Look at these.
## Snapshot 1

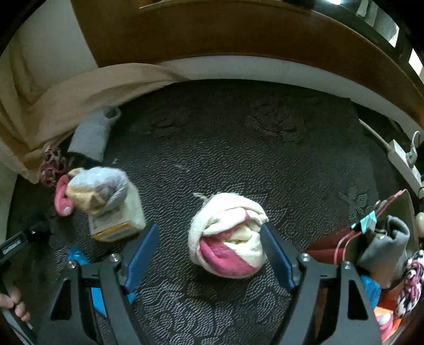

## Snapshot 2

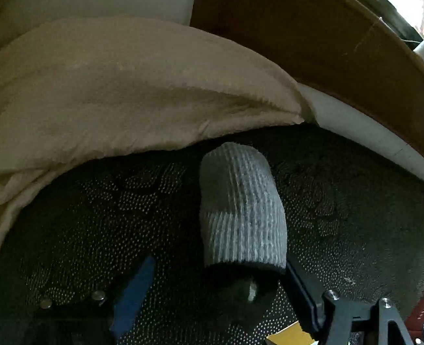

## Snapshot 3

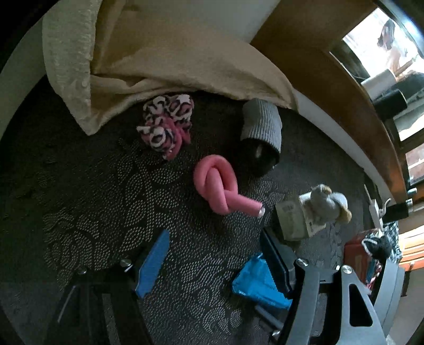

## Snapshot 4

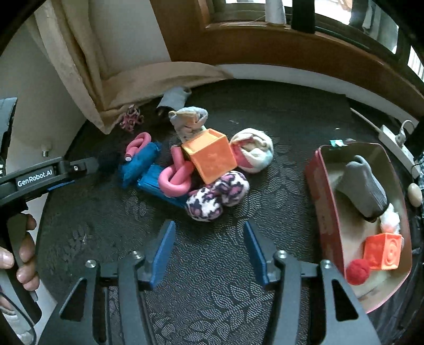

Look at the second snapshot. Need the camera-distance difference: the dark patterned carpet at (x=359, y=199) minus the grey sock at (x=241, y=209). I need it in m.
About 0.084 m
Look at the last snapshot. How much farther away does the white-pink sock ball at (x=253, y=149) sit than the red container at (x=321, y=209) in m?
About 0.046 m
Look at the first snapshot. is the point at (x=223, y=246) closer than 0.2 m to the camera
Yes
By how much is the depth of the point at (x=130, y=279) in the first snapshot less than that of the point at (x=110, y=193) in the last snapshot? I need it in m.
0.223 m
